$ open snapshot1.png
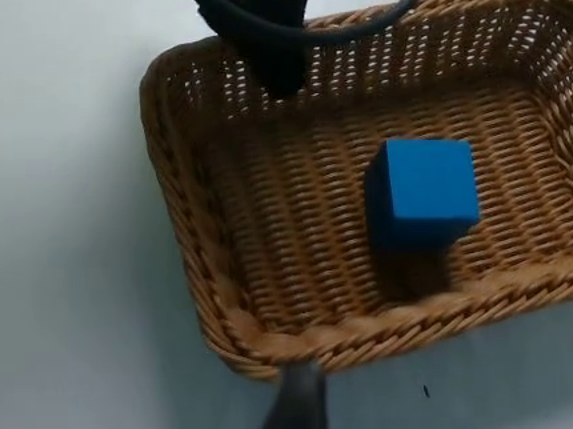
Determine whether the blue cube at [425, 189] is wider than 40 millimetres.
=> yes
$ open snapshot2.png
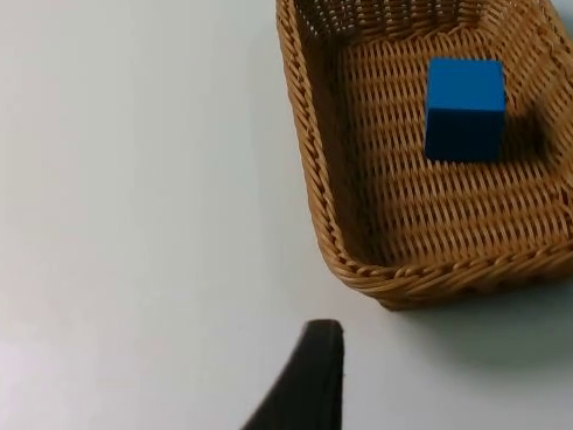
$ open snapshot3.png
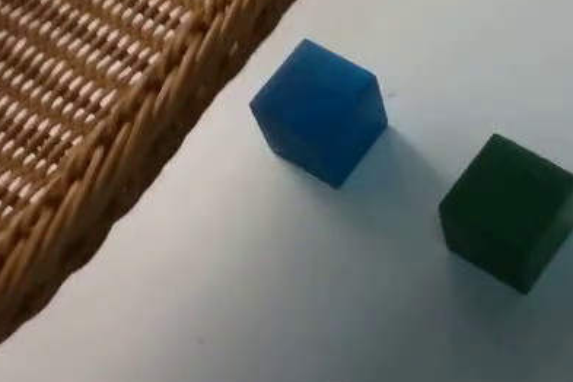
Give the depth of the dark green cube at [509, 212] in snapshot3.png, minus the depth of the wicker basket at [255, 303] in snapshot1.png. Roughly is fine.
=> -62 millimetres
